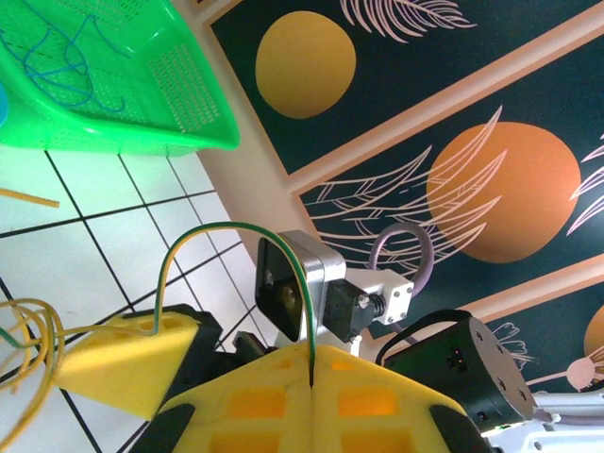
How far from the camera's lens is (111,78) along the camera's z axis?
1.677ft

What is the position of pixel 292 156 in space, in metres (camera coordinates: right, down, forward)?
(-0.015, -0.133, 0.687)

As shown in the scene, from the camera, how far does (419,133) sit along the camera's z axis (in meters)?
0.62

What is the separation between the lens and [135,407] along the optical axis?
7.40 inches

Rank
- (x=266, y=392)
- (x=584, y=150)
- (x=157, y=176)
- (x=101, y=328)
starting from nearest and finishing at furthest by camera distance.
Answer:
1. (x=266, y=392)
2. (x=101, y=328)
3. (x=157, y=176)
4. (x=584, y=150)

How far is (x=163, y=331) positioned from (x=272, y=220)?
0.54 metres

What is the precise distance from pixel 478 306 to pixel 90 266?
605 millimetres

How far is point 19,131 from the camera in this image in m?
0.31

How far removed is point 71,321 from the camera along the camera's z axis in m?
0.32

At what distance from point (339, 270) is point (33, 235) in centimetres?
29.3

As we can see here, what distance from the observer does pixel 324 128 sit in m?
0.66

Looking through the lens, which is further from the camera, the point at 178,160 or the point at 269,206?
the point at 269,206

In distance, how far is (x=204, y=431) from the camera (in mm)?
57

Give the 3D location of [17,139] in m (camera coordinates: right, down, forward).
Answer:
(-0.246, -0.078, 0.321)

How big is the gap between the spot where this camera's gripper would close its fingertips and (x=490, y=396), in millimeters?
126

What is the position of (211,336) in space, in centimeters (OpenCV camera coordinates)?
(-4.8, 5.9, 20.3)

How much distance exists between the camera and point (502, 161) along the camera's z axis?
23.59 inches

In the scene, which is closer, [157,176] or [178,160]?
[157,176]

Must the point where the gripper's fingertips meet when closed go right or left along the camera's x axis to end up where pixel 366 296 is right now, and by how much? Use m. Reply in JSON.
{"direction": "right", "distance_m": 0.028}

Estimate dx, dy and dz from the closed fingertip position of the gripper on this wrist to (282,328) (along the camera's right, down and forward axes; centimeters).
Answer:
(-1.0, 1.6, 9.3)

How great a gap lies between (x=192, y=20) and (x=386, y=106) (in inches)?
15.40

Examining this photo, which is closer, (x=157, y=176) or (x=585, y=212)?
(x=157, y=176)

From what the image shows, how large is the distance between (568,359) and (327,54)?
0.67 m

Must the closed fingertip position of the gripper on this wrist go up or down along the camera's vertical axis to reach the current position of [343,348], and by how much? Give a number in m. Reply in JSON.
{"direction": "down", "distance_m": 0.021}

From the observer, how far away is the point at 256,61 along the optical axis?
0.67 meters

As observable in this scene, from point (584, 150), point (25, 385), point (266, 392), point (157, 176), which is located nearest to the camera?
point (266, 392)

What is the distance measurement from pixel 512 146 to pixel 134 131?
55.3cm
